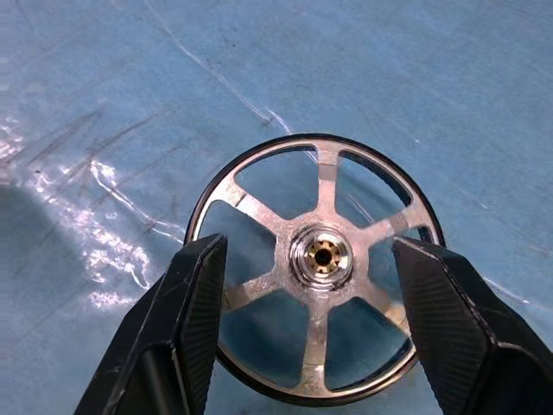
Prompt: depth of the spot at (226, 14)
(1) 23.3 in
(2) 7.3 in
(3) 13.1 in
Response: 2

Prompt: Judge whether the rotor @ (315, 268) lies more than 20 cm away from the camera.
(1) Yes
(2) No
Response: 2

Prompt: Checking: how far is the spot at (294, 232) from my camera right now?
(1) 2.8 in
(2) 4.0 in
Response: 2

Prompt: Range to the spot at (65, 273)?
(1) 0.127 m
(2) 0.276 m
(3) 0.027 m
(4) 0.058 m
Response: 1

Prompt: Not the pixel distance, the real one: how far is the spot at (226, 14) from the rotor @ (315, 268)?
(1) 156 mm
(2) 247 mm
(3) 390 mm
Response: 1

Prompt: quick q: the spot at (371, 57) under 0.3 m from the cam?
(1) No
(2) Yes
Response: 2

